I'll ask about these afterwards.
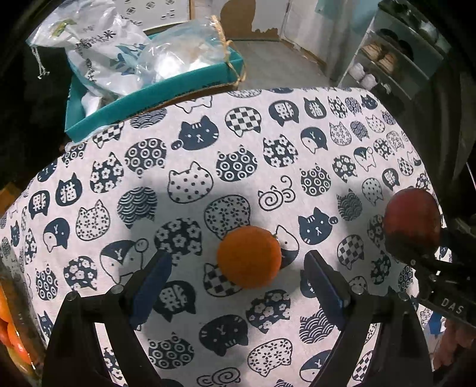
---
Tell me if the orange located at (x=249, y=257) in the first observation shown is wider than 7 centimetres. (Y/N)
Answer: N
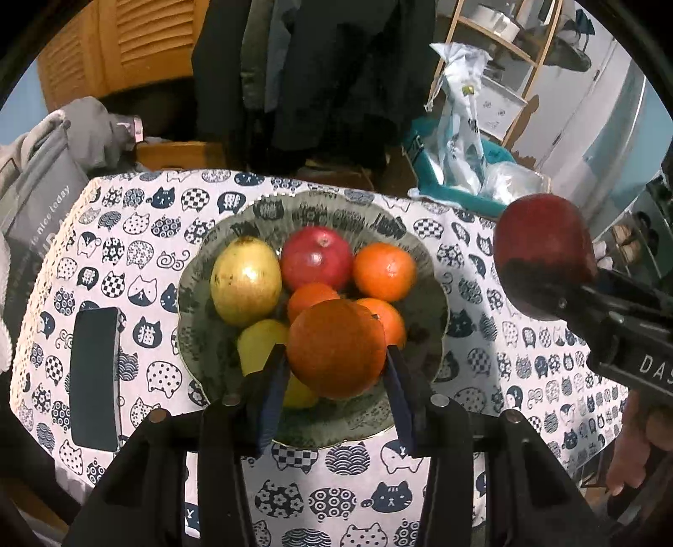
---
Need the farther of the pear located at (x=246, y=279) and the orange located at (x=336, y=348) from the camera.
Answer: pear
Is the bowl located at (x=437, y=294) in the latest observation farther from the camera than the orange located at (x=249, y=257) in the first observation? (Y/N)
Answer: Y
